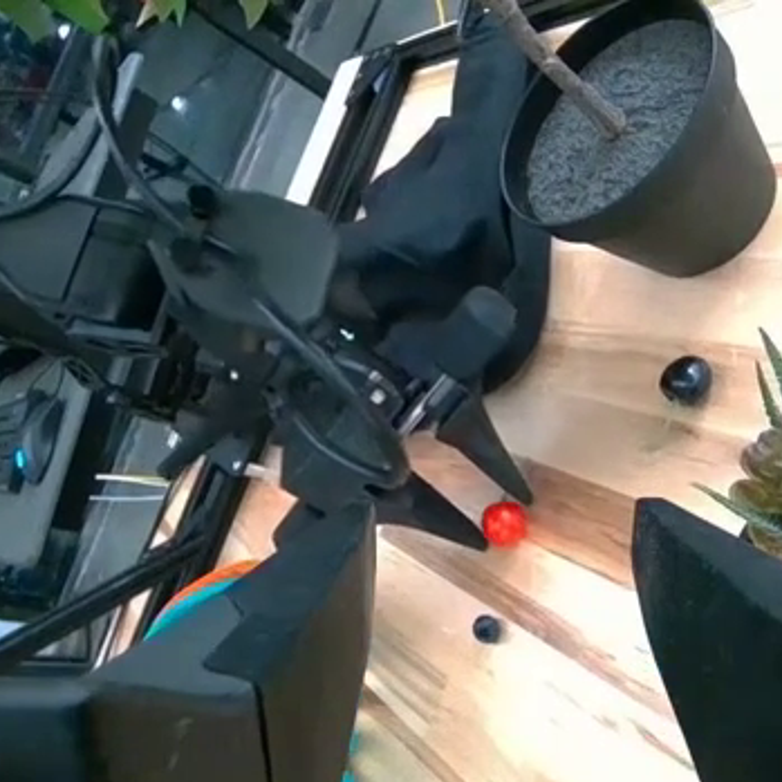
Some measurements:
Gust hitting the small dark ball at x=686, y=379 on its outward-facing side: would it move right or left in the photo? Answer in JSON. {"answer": "left"}
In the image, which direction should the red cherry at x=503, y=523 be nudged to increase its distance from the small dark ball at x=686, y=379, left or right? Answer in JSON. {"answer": "left"}
